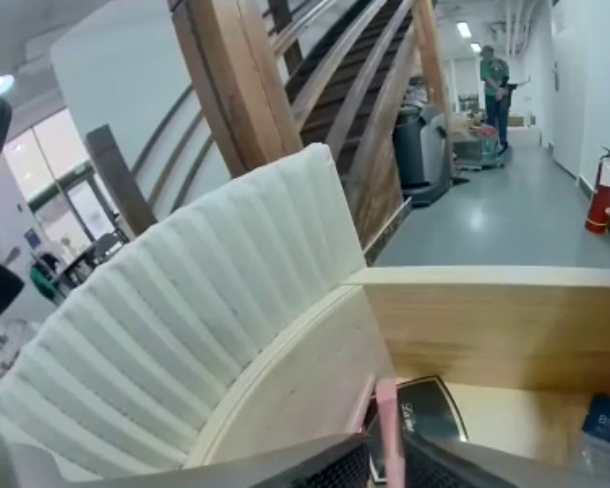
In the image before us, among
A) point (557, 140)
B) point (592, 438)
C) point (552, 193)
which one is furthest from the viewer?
point (557, 140)

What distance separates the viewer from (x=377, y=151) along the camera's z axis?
1.395 meters

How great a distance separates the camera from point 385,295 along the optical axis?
0.127 m

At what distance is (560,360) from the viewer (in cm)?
7.7

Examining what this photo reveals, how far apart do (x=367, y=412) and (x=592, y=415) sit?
16.3cm

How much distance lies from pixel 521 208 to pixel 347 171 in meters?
1.275

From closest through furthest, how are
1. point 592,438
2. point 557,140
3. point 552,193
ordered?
point 592,438
point 552,193
point 557,140

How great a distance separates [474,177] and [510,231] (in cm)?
124.5

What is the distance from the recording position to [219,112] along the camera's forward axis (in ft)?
2.148

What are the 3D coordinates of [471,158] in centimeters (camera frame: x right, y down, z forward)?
(170.0, -104.9, 231.5)

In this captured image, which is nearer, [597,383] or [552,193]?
[597,383]

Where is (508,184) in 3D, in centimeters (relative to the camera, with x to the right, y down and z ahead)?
(177.9, -68.2, 180.8)

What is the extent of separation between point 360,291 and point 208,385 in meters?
0.092

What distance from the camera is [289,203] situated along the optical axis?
0.122 meters

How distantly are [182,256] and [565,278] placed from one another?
0.164m

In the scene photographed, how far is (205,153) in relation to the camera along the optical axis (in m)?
2.086

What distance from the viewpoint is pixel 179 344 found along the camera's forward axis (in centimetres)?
9.7

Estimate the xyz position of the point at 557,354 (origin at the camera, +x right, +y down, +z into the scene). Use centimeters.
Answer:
(13.5, 5.3, 7.8)

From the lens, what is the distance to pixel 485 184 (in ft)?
6.314

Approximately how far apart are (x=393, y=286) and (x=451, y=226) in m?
1.605

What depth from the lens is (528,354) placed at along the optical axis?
0.089m

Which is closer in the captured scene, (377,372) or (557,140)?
(377,372)

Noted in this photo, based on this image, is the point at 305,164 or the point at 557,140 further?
the point at 557,140
